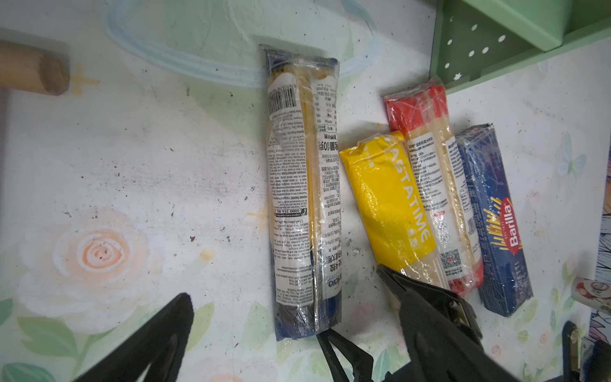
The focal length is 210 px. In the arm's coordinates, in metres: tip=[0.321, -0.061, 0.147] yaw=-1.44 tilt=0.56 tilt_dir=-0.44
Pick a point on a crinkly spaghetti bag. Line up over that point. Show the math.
Crinkly spaghetti bag: pixel (302, 77)
Going straight down, the gripper lands at: (253, 235)
Offset right in the image ≈ 0.042 m
Offset up in the image ≈ 0.146 m
Image right, in the arm's axes = (cos(yaw), sin(yaw)) = (cos(-1.44), sin(-1.44)) = (0.130, -0.991)
Image up, in the arm's axes = (-sin(yaw), cos(yaw)) = (0.991, 0.130)
Move = offset right × image right + offset up × image up = 0.042 × (0.130, -0.991) + 0.146 × (0.991, 0.130) = (0.150, -0.023) m
Target = tip + move = (0.321, -0.061) + (0.150, -0.023) = (0.471, -0.084) m
Length of the move = √(0.150² + (-0.023)²) = 0.152 m
Lined up before the move (within 0.02 m)? 0.152 ≥ 0.02, so no
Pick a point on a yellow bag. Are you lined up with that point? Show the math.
Yellow bag: pixel (376, 162)
Going straight down, the gripper lands at: (253, 235)
Offset right in the image ≈ 0.132 m
Offset up in the image ≈ 0.072 m
Image right, in the arm's axes = (cos(yaw), sin(yaw)) = (cos(-1.44), sin(-1.44)) = (0.130, -0.991)
Image up, in the arm's axes = (-sin(yaw), cos(yaw)) = (0.991, 0.130)
Move = offset right × image right + offset up × image up = 0.132 × (0.130, -0.991) + 0.072 × (0.991, 0.130) = (0.089, -0.121) m
Target = tip + move = (0.321, -0.061) + (0.089, -0.121) = (0.410, -0.182) m
Length of the move = √(0.089² + (-0.121)²) = 0.150 m
Lined up (within 0.02 m)? 0.150 ≥ 0.02, so no
